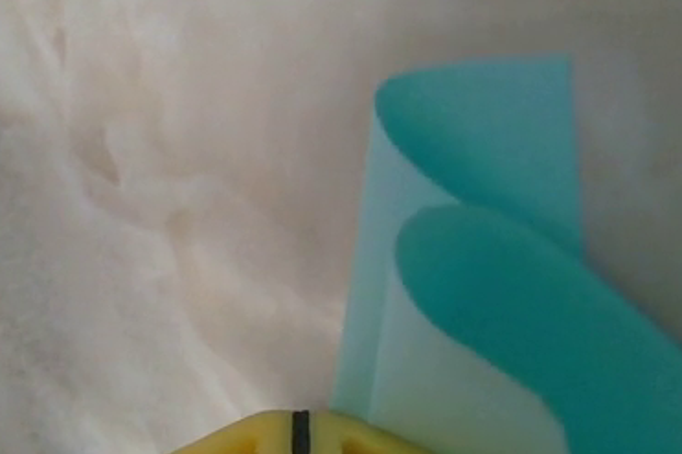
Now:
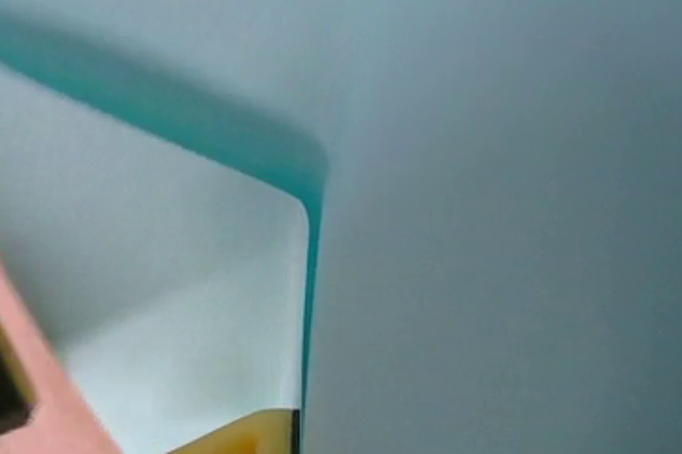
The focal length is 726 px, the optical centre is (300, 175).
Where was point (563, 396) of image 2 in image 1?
out of view
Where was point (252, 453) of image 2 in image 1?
on the gripper
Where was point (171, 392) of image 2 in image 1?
out of view
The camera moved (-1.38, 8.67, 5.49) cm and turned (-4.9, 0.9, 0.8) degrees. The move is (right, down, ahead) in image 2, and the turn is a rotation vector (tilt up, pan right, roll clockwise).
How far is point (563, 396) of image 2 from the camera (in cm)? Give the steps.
Same point in image 1: out of view, so can't triangulate
Depth ≈ 6.2 cm
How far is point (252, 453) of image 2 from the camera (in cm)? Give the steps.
Same point in image 1: it moves with the camera, so can't triangulate
Depth ≈ 7.8 cm
